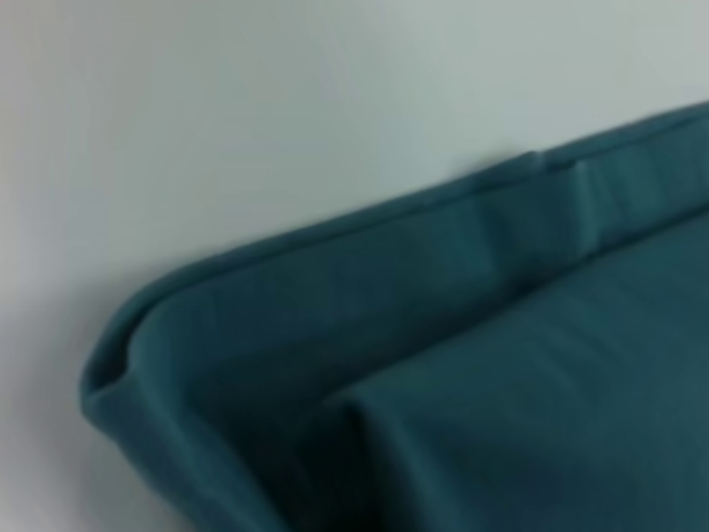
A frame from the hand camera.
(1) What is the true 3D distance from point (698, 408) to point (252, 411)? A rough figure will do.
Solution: approximately 4 inches
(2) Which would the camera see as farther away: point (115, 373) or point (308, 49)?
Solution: point (308, 49)
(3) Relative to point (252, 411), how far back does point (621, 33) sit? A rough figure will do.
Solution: approximately 4 inches
